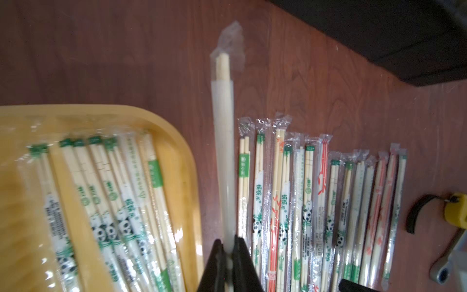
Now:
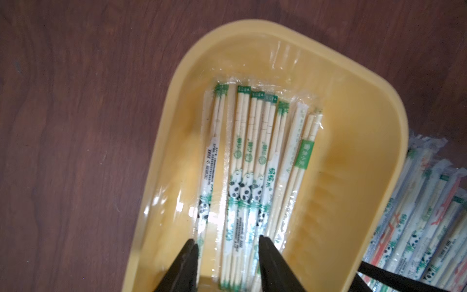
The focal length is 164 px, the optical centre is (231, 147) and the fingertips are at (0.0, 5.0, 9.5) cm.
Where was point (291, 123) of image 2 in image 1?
[123, 153]
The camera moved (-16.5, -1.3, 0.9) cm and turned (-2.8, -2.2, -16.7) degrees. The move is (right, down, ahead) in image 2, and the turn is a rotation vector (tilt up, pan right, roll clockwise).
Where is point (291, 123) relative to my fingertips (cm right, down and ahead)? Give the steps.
Same point in image 1: (123, 153)
Lens distortion: small
With the camera's turn undone = (123, 153) rotated by (2.8, 2.2, 16.7) degrees = (135, 115)
Parallax in x = 135 − 291 = -156 px
Pixels from centre = 135 − 231 = -96 px
Depth = (focal length × move right − pixels from centre × move ahead) ÷ parallax = (164 × (-16.5) − (-96) × 0.9) ÷ (-156) = (-2706 − (-86.4)) ÷ (-156) = -2619.6 ÷ (-156) = 16.8 cm
Right of the camera ≈ 6.2 cm
Down from the camera ≈ -2.3 cm
From the fingertips = (right, down, depth) − fingertips = (6.2, -2.3, 16.8) − (0.0, 5.0, 9.5) = (6.2, -7.3, 7.3) cm
Between the fingers? no
